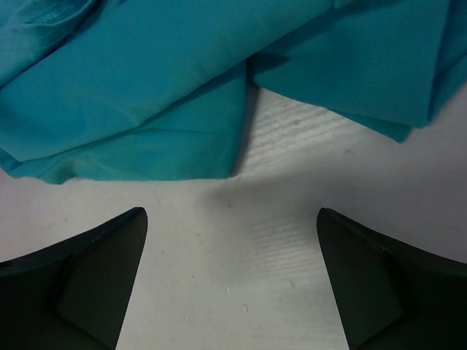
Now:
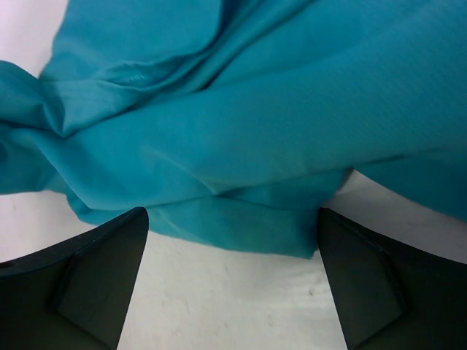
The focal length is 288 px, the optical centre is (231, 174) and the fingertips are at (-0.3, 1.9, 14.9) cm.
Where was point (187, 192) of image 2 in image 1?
[110, 127]
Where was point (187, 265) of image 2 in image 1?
[123, 204]
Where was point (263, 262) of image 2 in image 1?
[188, 188]
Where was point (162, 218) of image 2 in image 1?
[93, 162]
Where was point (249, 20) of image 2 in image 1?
out of view
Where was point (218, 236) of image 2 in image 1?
[148, 170]
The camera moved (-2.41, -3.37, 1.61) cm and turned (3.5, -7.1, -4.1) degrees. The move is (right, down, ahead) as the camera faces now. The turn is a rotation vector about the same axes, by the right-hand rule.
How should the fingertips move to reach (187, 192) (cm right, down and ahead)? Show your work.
Match in image 1: (110, 127)
Lens distortion: small
Without the rotation = (110, 127) rotated by (-3.5, 7.1, 4.1) degrees = (154, 140)
Shift in y = 140 - 192 = -52 px
Pixels from centre = 140 - 174 = -34 px
Depth = (focal length * move down - pixels from centre * move ahead) / shift = (288 * (-3.37) - (-34) * 1.61) / (-52) = (-970.56 - (-54.74)) / (-52) = -915.82 / (-52) = 17.6 cm
Right of the camera = (x - centre x) * depth / focal length = (187 - 231) * 17.6 / 288 = -2.7 cm
Down from the camera = (y - centre y) * depth / focal length = (192 - 174) * 17.6 / 288 = 1.1 cm
Offset = (right, down, depth) - fingertips = (-2.7, 1.1, 17.6) - (-0.3, 1.9, 14.9) = (-2.4, -0.8, 2.7) cm
Between the fingers? no
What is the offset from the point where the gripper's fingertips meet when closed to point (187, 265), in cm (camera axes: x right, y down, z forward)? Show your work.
Match in image 1: (123, 204)
Lens distortion: small
Without the rotation = (123, 204) rotated by (-3.5, 7.1, 4.1) degrees = (159, 214)
Shift in y = 214 - 265 = -51 px
Pixels from centre = 214 - 174 = 40 px
Depth = (focal length * move down - pixels from centre * move ahead) / shift = (288 * (-3.37) - 40 * 1.61) / (-51) = (-970.56 - 64.4) / (-51) = -1034.96 / (-51) = 20.3 cm
Right of the camera = (x - centre x) * depth / focal length = (187 - 231) * 20.3 / 288 = -3.1 cm
Down from the camera = (y - centre y) * depth / focal length = (265 - 174) * 20.3 / 288 = 6.4 cm
Offset = (right, down, depth) - fingertips = (-3.1, 6.4, 20.3) - (-0.3, 1.9, 14.9) = (-2.8, 4.5, 5.4) cm
Between the fingers? no
